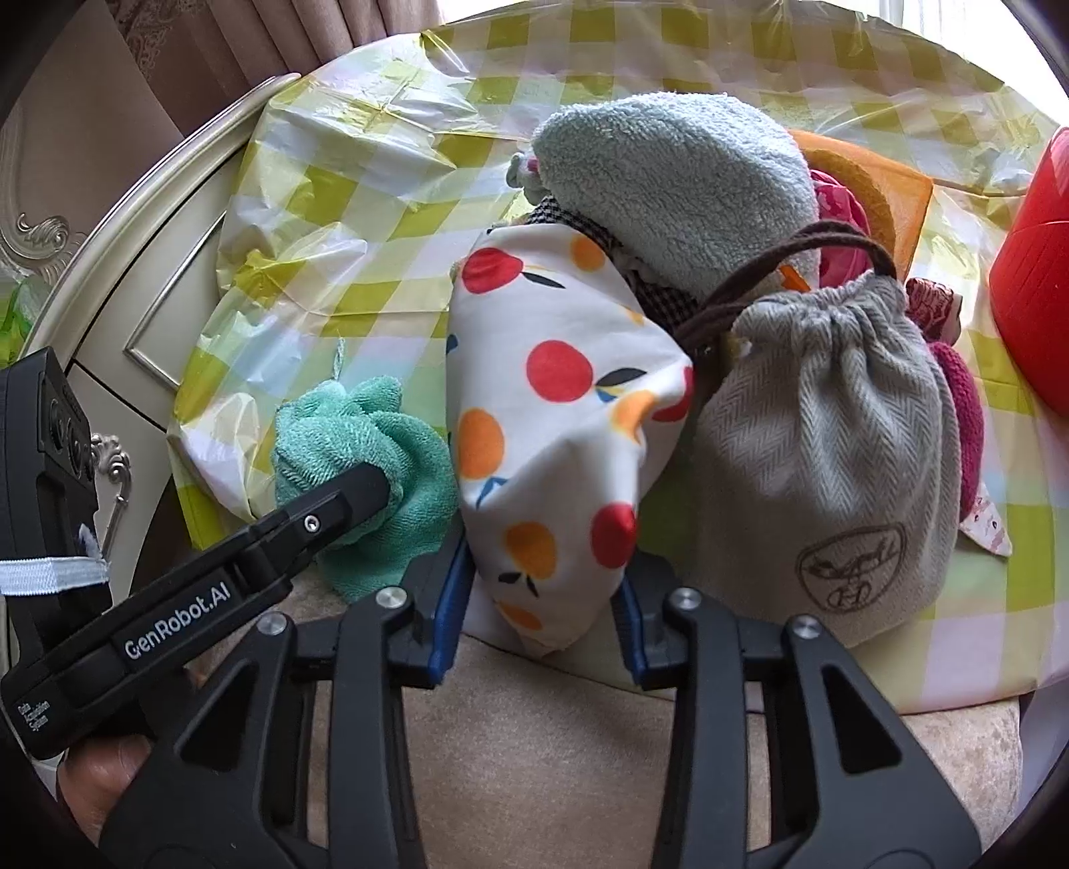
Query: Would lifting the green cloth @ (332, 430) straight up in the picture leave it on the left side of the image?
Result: yes
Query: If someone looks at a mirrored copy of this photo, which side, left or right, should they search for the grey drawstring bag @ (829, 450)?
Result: left
